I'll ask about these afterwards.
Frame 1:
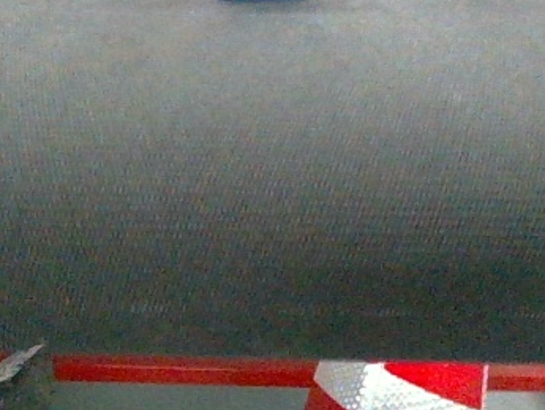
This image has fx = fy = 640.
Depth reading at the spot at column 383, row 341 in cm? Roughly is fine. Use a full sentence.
Measured from the camera, the spot at column 383, row 341 is 18 cm away.
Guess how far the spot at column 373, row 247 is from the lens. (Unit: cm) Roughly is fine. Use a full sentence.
The camera is separated from the spot at column 373, row 247 by 17 cm.
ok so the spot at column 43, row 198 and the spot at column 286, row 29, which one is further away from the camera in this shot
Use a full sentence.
Depth comparison of the spot at column 43, row 198 and the spot at column 286, row 29: the farther is the spot at column 286, row 29.
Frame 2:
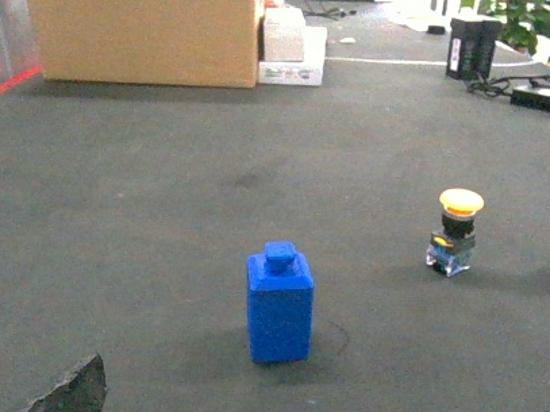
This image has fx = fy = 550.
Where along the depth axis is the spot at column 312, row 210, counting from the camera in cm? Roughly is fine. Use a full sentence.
The spot at column 312, row 210 sits 66 cm from the camera.
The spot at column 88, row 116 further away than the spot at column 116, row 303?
Yes.
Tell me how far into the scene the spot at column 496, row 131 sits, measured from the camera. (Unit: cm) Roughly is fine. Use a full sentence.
The camera is separated from the spot at column 496, row 131 by 97 cm.
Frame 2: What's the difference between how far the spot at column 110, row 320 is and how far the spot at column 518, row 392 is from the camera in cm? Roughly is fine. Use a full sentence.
The additional distance from the camera to the spot at column 110, row 320, beyond the spot at column 518, row 392, is 7 cm.
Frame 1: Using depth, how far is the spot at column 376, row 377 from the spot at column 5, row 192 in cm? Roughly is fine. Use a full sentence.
The Euclidean distance from the spot at column 376, row 377 to the spot at column 5, row 192 measures 48 cm.
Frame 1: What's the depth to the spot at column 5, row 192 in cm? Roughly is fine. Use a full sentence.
The spot at column 5, row 192 sits 17 cm from the camera.
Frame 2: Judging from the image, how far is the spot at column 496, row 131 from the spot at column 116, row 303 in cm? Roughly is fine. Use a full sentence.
The Euclidean distance from the spot at column 496, row 131 to the spot at column 116, row 303 measures 75 cm.
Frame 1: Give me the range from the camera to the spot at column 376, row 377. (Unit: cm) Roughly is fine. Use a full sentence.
From the look of it, the spot at column 376, row 377 is 59 cm from the camera.
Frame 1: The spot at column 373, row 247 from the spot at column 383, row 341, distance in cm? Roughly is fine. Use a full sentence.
From the spot at column 373, row 247 to the spot at column 383, row 341 it is 3 cm.
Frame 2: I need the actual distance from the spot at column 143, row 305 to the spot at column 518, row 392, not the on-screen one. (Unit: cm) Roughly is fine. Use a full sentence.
Measured in 3D, the distance from the spot at column 143, row 305 to the spot at column 518, row 392 is 31 cm.
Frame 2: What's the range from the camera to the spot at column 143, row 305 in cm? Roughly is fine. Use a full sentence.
Relative to the camera, the spot at column 143, row 305 sits at a depth of 48 cm.
